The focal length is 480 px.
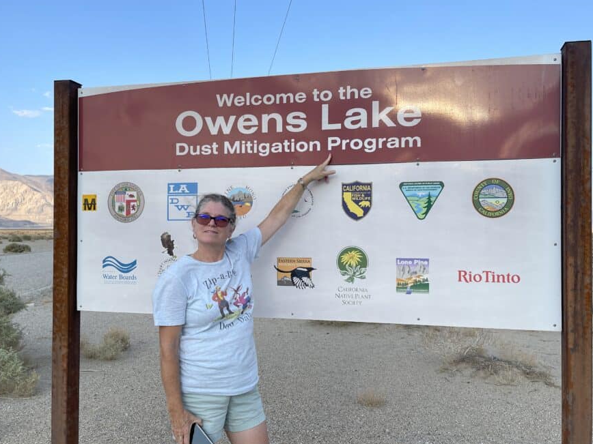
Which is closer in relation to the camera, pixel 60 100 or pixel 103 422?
pixel 60 100

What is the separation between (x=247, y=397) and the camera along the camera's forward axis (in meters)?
2.20

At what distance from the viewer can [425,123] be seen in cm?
251

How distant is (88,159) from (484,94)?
2.31 meters

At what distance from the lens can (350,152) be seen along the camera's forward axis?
261 centimetres

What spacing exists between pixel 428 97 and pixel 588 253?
3.54 ft

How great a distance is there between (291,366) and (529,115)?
207 inches

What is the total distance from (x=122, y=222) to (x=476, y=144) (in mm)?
2073

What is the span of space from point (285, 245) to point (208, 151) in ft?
2.36

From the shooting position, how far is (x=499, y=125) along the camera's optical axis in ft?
7.94

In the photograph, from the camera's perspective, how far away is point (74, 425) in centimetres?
278

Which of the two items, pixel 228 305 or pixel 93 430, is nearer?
pixel 228 305

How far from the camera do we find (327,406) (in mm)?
5180

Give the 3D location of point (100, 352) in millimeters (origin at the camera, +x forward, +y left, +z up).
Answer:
(7025, 2886, -1915)

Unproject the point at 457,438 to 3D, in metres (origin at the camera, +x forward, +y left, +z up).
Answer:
(4.31, -1.45, -1.96)

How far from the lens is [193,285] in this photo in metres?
2.10

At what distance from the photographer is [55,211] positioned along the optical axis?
2881mm

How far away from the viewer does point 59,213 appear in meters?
2.86

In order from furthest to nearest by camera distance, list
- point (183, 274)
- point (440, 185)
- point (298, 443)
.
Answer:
point (298, 443) > point (440, 185) > point (183, 274)

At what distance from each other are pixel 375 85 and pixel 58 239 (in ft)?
6.71

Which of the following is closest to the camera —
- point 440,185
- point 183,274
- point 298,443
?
point 183,274

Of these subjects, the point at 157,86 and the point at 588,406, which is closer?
the point at 588,406

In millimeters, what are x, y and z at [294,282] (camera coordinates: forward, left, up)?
(2706, 14, -343)
